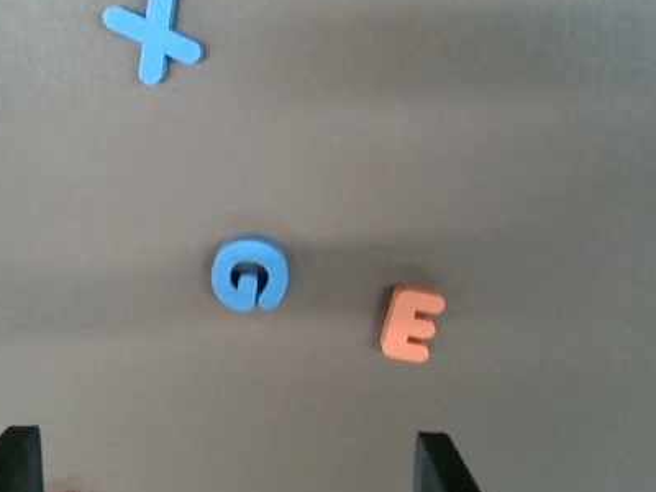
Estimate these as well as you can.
Operator: How far is the blue letter located at x=251, y=276 from where the picture was taken? Use cm. Format: JSON
Robot: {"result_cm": 26.3}
Operator: Determine the distance from the surface at x=355, y=404 to the blue letter located at x=251, y=276. Use cm. Format: JSON
Robot: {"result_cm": 7.9}
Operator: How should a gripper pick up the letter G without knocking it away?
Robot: Pinch its outer sides gently
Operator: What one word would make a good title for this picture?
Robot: Letters
Operator: Which of these two is further from the camera: the surface at x=296, y=48, the surface at x=466, y=297? Format: JSON
Robot: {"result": "surface at x=466, y=297"}
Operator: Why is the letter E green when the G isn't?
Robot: The E isn't green; it's orange.
Operator: Find the depth of the surface at x=507, y=50. Use cm. Format: JSON
Robot: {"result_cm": 24.6}
